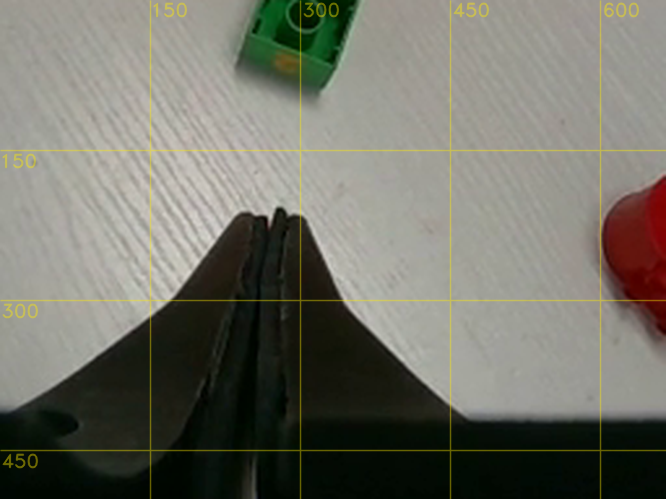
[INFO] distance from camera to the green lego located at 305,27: 0.35 m
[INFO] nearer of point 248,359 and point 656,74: point 248,359
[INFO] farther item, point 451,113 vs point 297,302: point 451,113
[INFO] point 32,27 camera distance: 0.34 m
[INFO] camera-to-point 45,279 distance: 0.32 m
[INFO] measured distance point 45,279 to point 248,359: 0.24 m
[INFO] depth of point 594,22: 0.38 m
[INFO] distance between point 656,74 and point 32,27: 0.23 m
